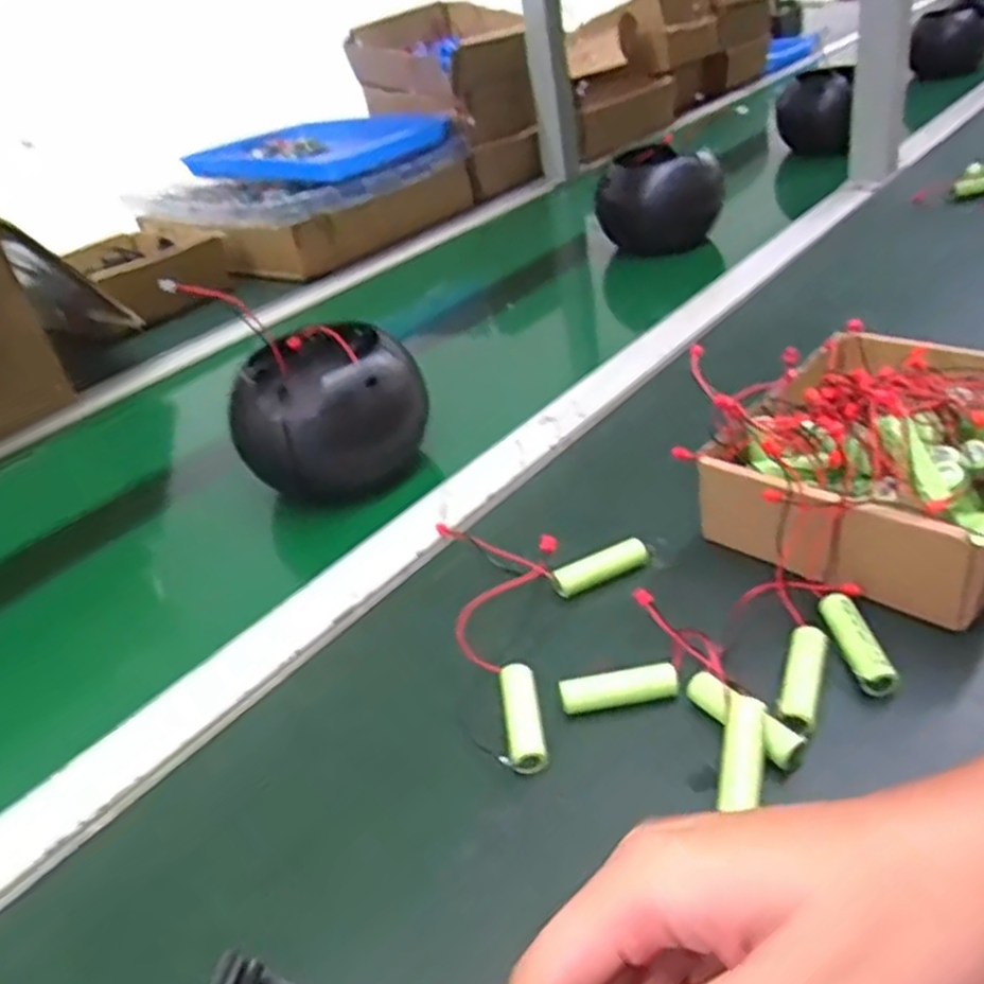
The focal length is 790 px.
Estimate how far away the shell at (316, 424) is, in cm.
54.7
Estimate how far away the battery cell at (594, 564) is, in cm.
42.0
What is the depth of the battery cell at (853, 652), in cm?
34.7
